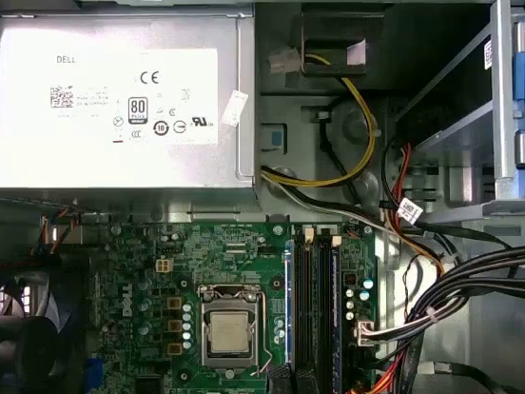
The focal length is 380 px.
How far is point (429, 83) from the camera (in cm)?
24.3
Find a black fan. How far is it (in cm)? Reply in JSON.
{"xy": [30, 354], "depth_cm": 20.0}
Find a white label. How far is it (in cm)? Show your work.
Pixel: (238, 99)
Edges: (228, 124), (240, 92)
Apparent span = √((240 − 228)² + (124 − 92)²) = 34 px
True span ≈ 1.3 cm
Depth = focal length × true span ÷ apparent span = 380 × 1.3 ÷ 34 = 14.5 cm
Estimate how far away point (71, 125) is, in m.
0.15
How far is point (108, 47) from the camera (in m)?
0.15
